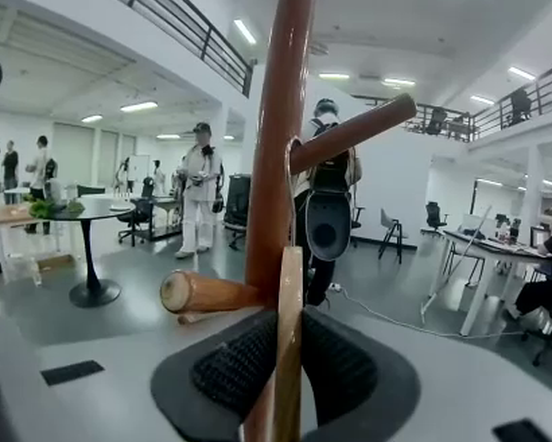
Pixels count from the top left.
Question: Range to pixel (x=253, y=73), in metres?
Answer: 4.247

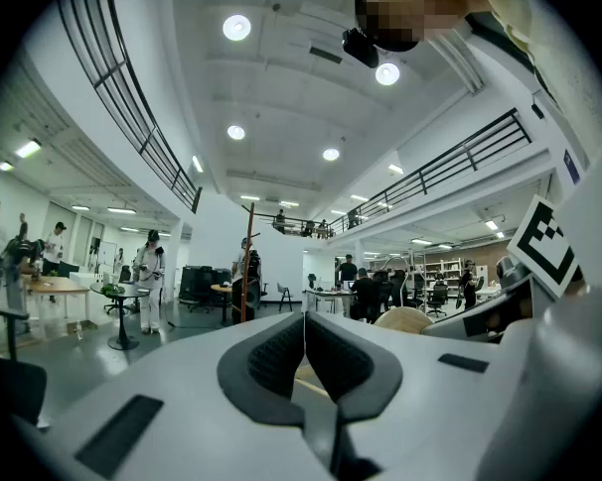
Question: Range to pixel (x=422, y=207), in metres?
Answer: 3.219

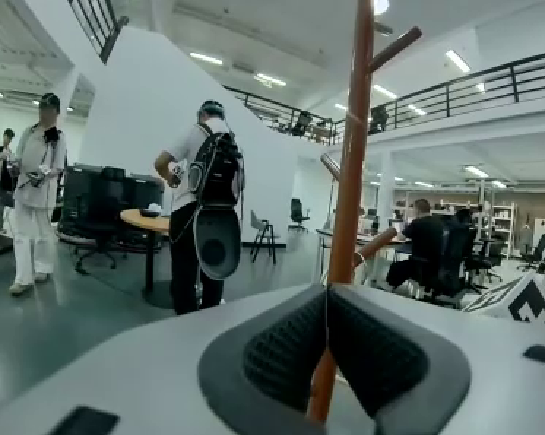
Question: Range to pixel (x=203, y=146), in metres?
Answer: 1.425

